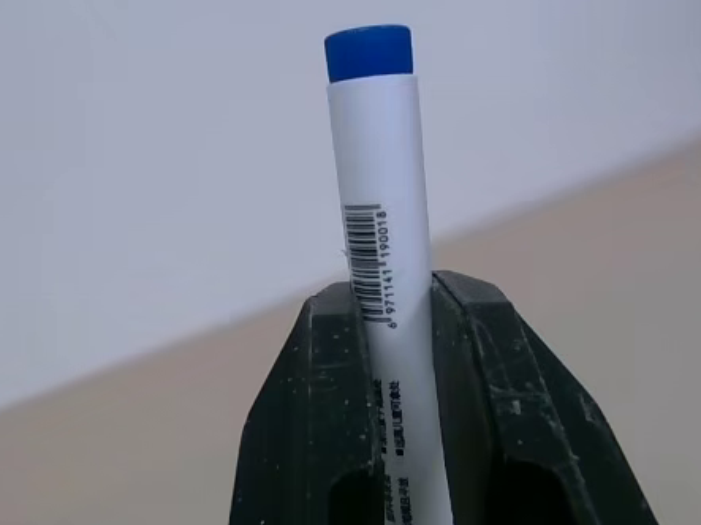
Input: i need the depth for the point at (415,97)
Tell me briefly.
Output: It's about 3.6 in away.
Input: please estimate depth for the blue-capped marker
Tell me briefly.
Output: 3.5 in from the camera.
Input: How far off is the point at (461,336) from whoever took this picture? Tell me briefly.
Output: Roughly 3.0 in.
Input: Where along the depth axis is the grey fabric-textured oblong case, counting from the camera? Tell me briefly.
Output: I don't see any grey fabric-textured oblong case in this image.
